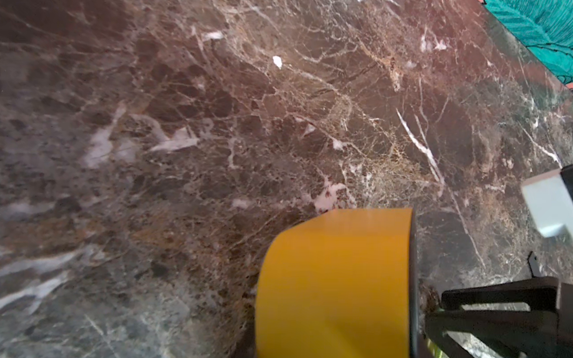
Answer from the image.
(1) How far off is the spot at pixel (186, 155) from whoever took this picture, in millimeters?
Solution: 151 millimeters
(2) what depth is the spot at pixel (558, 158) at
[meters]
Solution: 0.388 meters
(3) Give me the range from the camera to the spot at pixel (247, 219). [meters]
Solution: 0.162 meters
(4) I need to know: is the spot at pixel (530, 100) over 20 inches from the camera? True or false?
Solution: false
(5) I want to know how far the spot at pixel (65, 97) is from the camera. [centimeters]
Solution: 13.2 centimeters
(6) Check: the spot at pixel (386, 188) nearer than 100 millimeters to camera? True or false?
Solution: false
